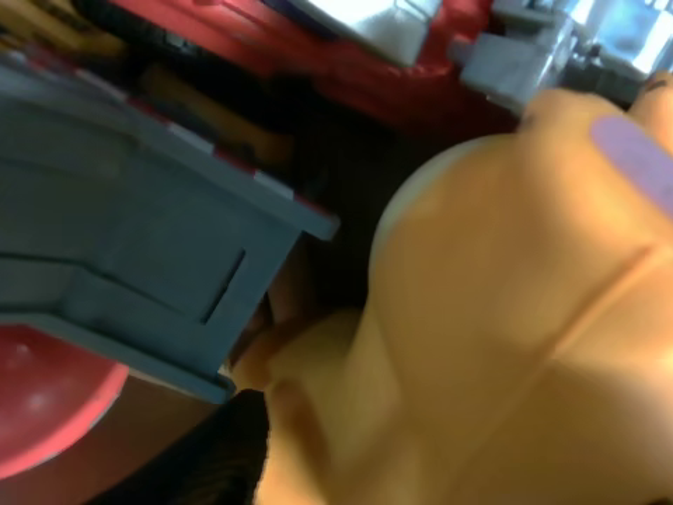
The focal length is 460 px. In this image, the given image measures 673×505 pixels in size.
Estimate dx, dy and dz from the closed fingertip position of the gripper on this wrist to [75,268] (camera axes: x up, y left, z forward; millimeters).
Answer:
(31, 49, -20)

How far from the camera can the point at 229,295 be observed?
0.077 m

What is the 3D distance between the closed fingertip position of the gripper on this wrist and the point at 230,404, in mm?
29

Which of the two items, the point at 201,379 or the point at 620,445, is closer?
the point at 620,445

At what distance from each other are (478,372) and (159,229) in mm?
53

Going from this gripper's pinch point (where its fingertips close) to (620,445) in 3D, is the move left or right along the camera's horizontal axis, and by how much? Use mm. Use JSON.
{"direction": "right", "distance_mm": 29}

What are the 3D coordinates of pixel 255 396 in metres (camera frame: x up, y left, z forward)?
(-0.028, 0.016, 0.091)

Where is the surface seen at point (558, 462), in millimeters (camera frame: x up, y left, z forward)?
(-30, -31, 61)

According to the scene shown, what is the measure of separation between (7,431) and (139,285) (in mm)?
56

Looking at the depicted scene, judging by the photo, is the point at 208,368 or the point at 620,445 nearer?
the point at 620,445

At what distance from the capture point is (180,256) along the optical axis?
0.075 metres

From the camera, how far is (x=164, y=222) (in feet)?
0.238

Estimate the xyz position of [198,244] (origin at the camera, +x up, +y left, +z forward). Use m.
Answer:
(0.001, 0.022, 0.074)

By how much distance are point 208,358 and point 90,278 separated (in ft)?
0.074

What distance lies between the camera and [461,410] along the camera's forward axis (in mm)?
68

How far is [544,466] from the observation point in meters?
0.063

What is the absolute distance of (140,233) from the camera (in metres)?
0.073

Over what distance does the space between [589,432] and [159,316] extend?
0.222ft

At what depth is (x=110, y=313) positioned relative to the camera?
7.8cm

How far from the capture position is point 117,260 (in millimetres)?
75

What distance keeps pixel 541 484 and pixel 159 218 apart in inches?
2.77

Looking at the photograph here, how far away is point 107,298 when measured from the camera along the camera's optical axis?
7.7cm

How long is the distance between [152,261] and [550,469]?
0.222 feet

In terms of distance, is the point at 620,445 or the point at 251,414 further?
the point at 251,414
